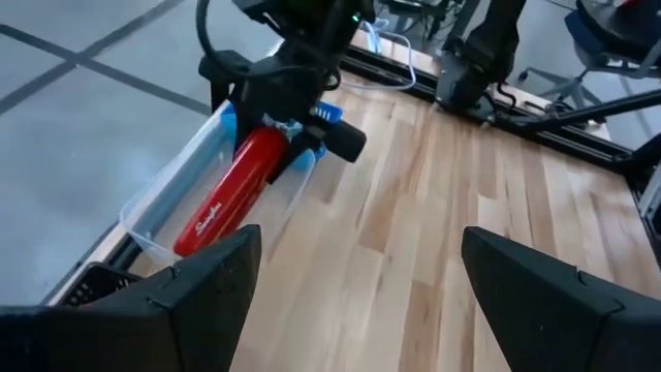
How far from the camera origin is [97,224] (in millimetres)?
1256

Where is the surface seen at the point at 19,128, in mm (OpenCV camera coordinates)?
(-1354, -261, 1428)

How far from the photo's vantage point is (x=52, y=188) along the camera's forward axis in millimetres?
1300

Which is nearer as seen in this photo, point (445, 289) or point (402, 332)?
point (402, 332)

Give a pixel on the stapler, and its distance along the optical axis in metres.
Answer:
[232,196], 0.355 metres

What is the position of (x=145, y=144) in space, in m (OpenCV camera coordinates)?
(-0.862, -0.207, 1.525)

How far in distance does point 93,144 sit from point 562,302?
5.885 feet

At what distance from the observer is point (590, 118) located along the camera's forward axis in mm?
654

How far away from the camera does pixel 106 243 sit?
379mm

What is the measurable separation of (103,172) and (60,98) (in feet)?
1.729

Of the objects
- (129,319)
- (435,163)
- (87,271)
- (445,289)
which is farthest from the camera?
(435,163)

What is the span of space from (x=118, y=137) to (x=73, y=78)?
1.617ft

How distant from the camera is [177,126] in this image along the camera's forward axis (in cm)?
163.2

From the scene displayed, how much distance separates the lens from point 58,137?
1.445 metres

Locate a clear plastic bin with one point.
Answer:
[196,191]

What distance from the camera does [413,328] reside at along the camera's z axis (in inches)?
15.78

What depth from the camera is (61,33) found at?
186.0 centimetres

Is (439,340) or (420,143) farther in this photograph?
(420,143)

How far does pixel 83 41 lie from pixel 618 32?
3.752 metres
